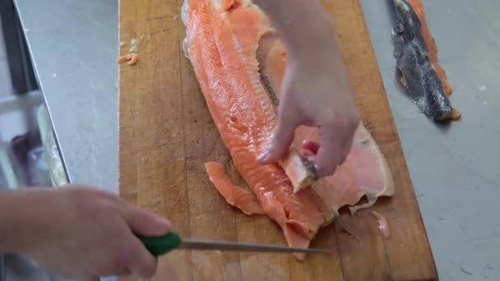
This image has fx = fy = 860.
Out of the green knife handle and the surface at x=32, y=176, which is closer in? green knife handle
Estimate the distance from the camera to the knife. Use cm. No need to be exact. Digits only. 118
Can you tell how far the surface at x=445, y=104 is from the camera (cm)? No need to be exact. Digits only. 167
